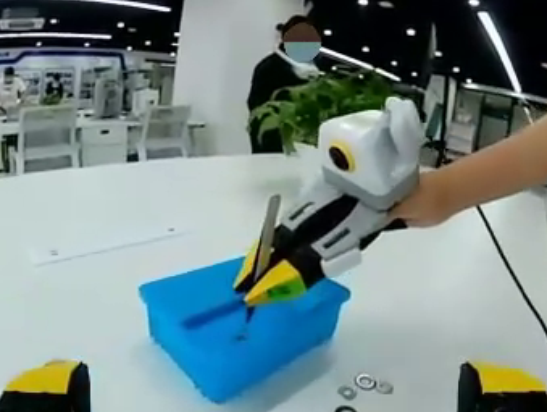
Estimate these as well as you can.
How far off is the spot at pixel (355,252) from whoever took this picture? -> 26 centimeters
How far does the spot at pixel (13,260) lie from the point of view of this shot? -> 37 centimeters
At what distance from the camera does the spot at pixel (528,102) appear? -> 422 centimeters
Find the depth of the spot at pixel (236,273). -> 36 centimeters
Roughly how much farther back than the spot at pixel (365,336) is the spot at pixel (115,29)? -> 450 centimeters
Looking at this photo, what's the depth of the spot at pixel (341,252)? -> 26 centimeters
